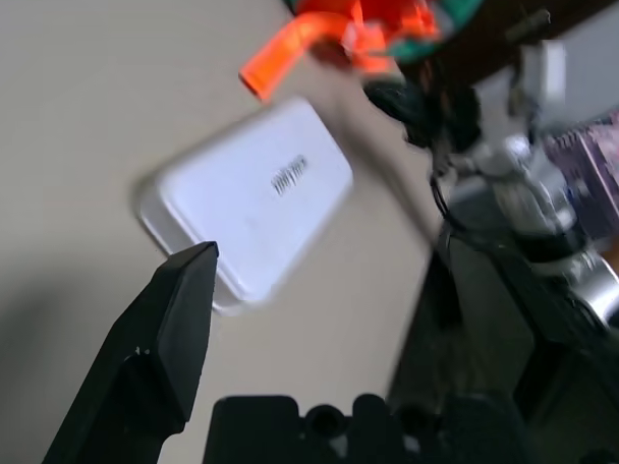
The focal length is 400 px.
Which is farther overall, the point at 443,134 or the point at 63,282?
the point at 443,134

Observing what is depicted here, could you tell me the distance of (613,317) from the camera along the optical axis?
0.408m

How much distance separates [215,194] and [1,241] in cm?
10.7

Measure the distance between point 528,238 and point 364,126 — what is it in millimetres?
220

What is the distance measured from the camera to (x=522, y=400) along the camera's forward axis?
8.0 cm

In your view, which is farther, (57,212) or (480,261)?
(57,212)

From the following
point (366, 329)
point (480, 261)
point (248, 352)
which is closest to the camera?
point (480, 261)

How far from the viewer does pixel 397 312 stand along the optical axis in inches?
15.43

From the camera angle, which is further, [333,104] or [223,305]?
[333,104]

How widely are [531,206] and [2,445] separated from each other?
429 millimetres

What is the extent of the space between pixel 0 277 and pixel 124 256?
0.052 metres

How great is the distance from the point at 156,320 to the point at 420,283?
40.6 cm

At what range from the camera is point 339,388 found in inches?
11.31

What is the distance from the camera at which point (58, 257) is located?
6.75 inches

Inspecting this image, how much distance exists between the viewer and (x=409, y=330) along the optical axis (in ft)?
1.305

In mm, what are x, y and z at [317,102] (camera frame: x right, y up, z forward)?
(8, 132, 411)

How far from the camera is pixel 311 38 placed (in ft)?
1.471

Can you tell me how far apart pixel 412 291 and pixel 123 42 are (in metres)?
0.345

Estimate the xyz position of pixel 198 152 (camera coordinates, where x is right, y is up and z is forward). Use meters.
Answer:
(-0.067, 0.048, 0.243)

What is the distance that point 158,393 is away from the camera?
0.273 feet

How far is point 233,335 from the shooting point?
0.232 meters

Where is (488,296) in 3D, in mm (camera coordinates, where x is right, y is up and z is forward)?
(43, -16, 97)

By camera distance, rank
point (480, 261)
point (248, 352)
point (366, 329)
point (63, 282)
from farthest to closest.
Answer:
1. point (366, 329)
2. point (248, 352)
3. point (63, 282)
4. point (480, 261)
